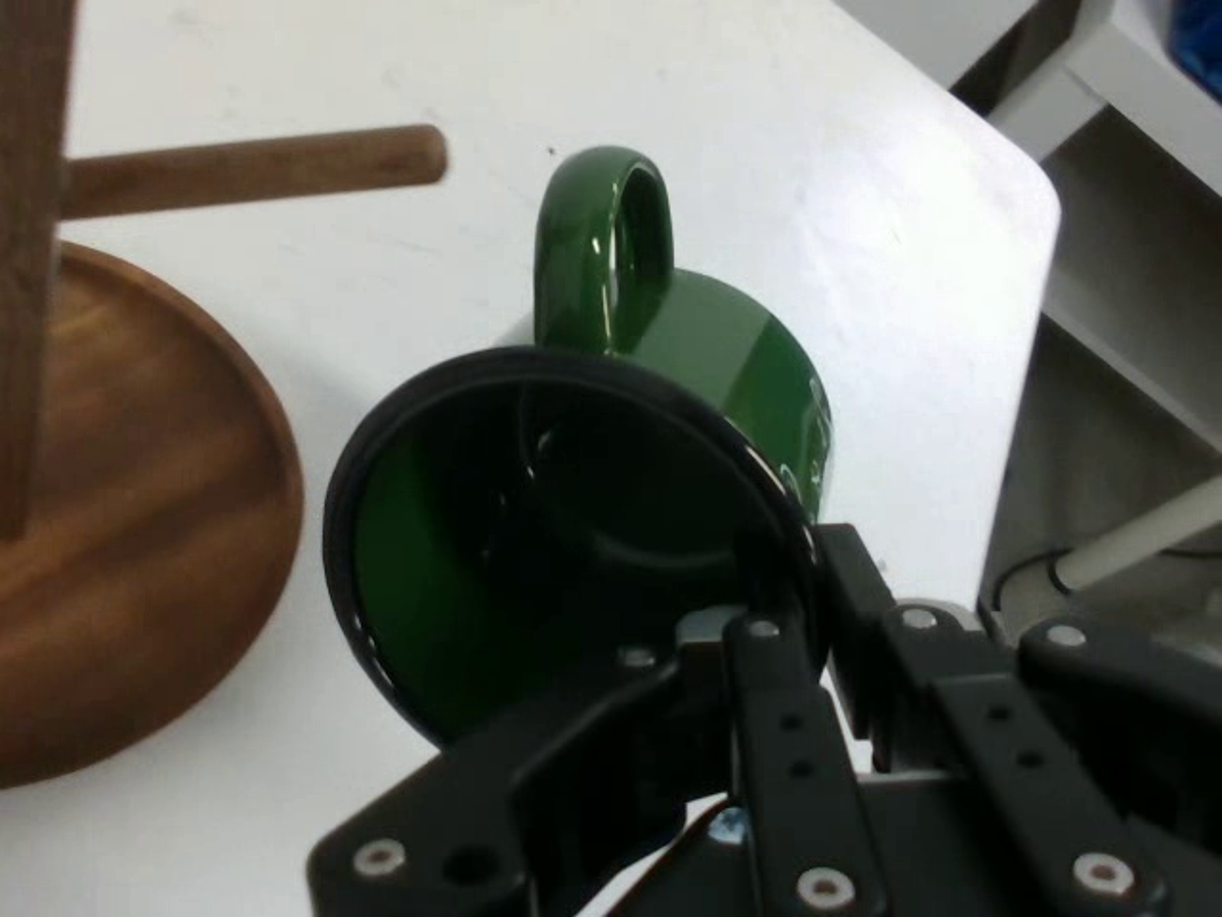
How long is the bare peg at its longest point? Use meters. No need to be exact. Just the number.
=> 0.06
In terms of distance to the camera, which is greater: the bare peg or the green mug?
=> green mug
